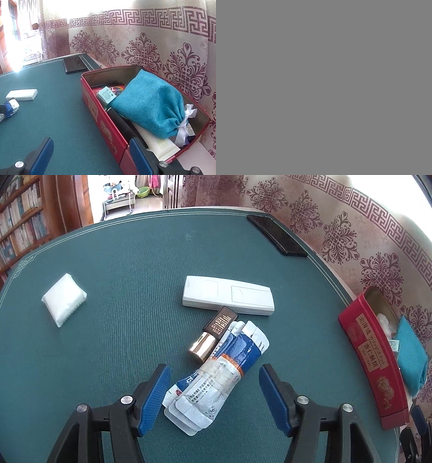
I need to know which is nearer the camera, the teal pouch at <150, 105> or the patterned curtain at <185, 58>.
teal pouch
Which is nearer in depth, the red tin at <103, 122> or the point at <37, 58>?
red tin at <103, 122>
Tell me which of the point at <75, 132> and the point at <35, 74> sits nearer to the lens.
point at <75, 132>
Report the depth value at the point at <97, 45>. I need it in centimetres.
53.4
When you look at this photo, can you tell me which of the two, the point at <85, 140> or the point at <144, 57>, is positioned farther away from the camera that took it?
point at <144, 57>
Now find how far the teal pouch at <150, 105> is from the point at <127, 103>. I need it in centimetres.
4.0
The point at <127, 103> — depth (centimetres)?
18.0
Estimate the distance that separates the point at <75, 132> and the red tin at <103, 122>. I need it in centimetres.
6.5
